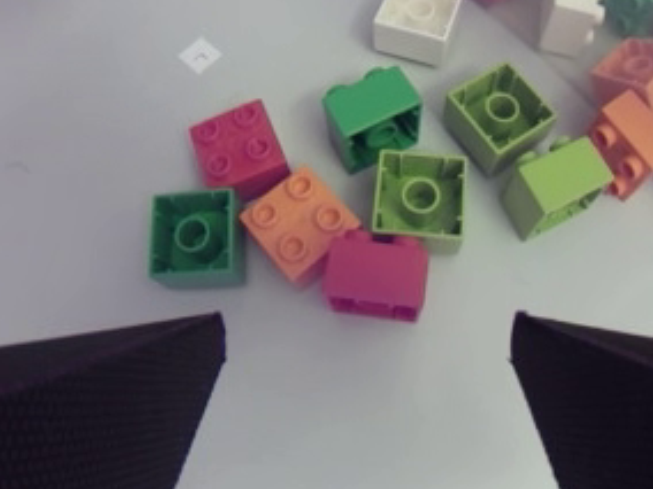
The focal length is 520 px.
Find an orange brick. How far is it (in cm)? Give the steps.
Location: (300, 223)
Edges: (265, 253), (333, 191)
Size in pixels = √((333 - 265)² + (253 - 191)²) = 92 px
True size ≈ 3.2 cm
Depth = focal length × true size / size in pixels = 520 × 3.2 / 92 = 18.1 cm
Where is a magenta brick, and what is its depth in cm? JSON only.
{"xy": [375, 274], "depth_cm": 16.0}
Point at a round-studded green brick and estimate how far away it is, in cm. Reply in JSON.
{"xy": [189, 235], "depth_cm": 18.4}
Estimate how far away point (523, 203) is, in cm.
18.1
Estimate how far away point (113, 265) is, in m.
0.195
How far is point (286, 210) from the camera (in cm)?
18.2
